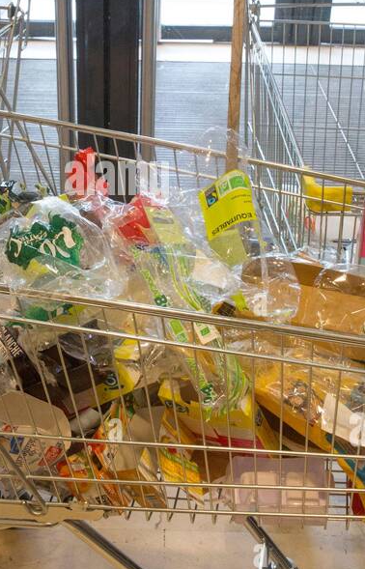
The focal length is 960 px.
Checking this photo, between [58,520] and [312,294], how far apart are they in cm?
68

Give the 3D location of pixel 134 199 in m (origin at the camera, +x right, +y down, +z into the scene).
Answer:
(-0.11, -0.19, 2.12)

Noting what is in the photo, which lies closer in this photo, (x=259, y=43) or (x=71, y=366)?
(x=71, y=366)

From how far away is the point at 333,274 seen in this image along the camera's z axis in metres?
2.03

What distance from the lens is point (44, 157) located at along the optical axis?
3868 mm

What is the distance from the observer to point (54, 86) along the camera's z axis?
14.2ft

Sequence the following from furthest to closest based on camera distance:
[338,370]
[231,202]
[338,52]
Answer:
[338,52], [231,202], [338,370]

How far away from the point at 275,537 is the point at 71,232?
1211 mm

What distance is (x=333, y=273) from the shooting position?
2.04 meters

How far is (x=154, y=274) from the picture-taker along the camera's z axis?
1874 mm

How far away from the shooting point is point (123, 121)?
11.9 ft

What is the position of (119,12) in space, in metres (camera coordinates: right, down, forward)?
(-0.23, -0.98, 3.40)

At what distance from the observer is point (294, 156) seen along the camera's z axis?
269 cm

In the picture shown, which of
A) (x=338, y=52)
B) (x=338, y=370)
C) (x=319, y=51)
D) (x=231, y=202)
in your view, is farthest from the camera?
(x=338, y=52)

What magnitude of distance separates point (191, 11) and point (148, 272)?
2777mm

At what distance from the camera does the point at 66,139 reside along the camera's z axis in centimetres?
357

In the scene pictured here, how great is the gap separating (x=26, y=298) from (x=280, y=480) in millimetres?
614

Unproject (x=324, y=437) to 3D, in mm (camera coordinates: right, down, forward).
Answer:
(258, 276, 1802)

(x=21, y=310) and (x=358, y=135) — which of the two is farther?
(x=358, y=135)

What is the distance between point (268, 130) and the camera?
3.09 metres

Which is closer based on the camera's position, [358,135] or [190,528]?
[190,528]

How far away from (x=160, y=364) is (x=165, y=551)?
3.26 ft

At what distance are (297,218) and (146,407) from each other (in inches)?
33.9
